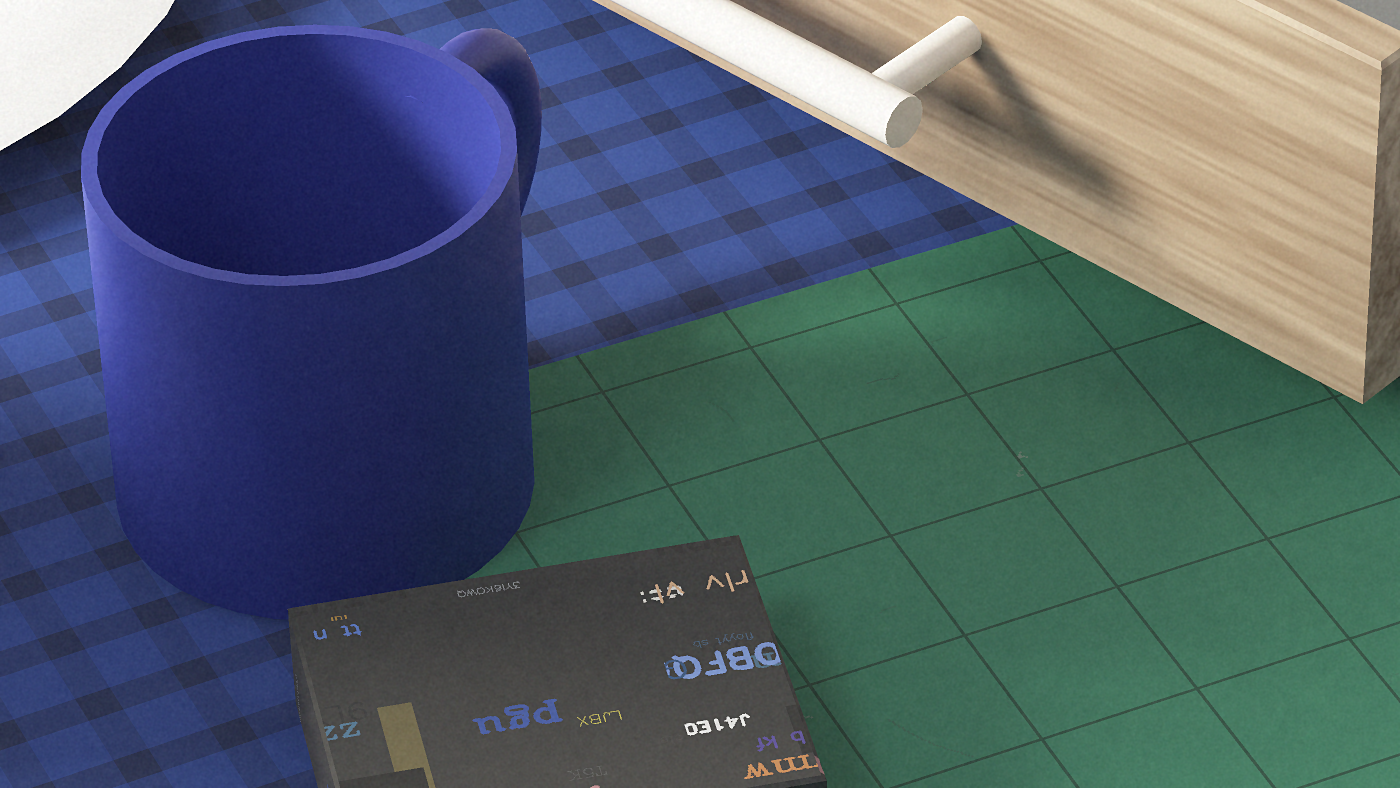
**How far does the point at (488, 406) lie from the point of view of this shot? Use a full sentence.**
The depth of the point at (488, 406) is 1166 millimeters.

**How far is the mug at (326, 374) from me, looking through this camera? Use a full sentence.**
Along the camera's viewing axis, the mug at (326, 374) is 1138 millimeters out.

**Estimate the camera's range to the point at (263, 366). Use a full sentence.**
The camera is separated from the point at (263, 366) by 1137 millimeters.

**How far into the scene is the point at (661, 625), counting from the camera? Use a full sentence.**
The distance between the lens and the point at (661, 625) is 1134 millimeters.

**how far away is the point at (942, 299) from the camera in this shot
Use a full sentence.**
The distance between the camera and the point at (942, 299) comes out to 1247 millimeters.

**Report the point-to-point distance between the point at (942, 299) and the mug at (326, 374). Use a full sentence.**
The distance separating the point at (942, 299) and the mug at (326, 374) is roughly 161 millimeters.

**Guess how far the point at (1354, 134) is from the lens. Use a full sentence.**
The point at (1354, 134) is at a depth of 1151 millimeters.

